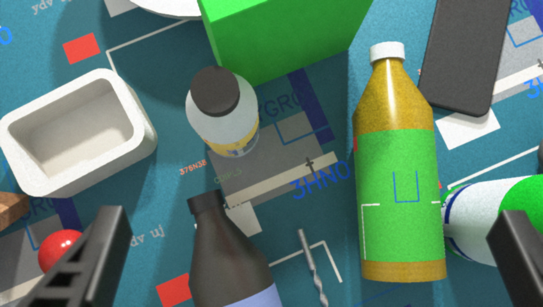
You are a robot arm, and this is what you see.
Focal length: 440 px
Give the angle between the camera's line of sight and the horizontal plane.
83°
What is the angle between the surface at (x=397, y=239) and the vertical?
69°
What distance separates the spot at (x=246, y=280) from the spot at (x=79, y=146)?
20 cm
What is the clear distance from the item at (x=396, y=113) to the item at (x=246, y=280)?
7 cm
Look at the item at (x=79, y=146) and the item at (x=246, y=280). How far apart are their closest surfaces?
6 cm
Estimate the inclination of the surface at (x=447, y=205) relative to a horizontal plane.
90°
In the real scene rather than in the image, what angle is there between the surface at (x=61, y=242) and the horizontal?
35°
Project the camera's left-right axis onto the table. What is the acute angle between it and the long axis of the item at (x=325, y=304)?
71°
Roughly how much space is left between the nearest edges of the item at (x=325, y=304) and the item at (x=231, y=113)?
8 cm
